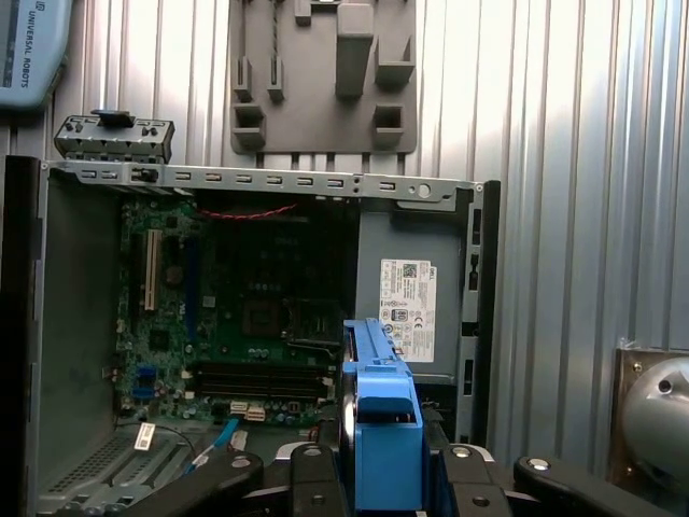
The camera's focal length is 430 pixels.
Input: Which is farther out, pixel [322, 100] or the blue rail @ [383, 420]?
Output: pixel [322, 100]
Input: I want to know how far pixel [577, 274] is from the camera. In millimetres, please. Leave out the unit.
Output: 484
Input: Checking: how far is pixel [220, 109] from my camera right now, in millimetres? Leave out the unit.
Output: 478
